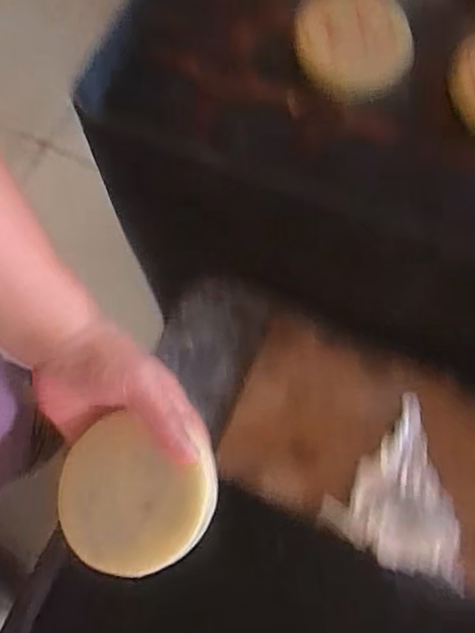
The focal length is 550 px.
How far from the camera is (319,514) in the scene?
22.29 inches

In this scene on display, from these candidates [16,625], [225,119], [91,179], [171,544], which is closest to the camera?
[171,544]

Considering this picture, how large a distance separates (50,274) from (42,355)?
56 millimetres

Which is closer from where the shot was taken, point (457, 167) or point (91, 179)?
point (457, 167)

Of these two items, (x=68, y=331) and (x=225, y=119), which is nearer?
(x=68, y=331)

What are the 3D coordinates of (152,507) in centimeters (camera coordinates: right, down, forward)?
(-5.4, 11.6, 36.5)

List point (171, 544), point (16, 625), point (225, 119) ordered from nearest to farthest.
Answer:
point (171, 544)
point (225, 119)
point (16, 625)

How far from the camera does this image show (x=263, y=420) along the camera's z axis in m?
0.607

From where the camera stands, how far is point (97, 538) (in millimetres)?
365

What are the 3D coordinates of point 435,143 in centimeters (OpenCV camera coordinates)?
(16.9, -15.1, 46.6)

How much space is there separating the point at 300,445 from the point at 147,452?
0.254 meters

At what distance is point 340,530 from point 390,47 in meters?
0.451

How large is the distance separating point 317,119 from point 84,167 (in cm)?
114.6

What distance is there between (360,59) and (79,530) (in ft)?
1.429

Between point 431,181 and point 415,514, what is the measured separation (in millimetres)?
307

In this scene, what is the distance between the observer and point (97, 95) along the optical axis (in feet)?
1.439

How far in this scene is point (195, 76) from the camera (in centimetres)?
47.3

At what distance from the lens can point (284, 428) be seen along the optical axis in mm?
602

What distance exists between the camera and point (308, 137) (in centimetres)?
45.5

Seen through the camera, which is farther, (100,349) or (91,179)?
(91,179)

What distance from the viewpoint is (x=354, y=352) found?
609 millimetres

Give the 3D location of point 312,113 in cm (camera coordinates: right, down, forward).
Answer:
(6.5, -17.9, 46.7)

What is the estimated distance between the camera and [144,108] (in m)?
0.450
